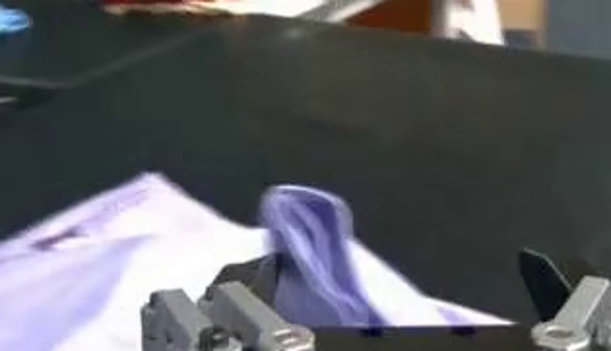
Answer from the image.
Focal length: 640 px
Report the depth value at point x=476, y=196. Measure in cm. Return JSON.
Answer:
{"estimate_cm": 38.2}
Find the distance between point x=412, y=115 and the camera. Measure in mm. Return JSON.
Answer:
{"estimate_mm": 487}
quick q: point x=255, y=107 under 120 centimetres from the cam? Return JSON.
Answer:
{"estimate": true}
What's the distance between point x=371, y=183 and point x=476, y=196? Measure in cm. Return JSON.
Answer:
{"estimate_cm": 6.9}
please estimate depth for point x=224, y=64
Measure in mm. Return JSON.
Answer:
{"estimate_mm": 648}
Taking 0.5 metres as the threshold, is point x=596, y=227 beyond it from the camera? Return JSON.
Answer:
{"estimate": false}
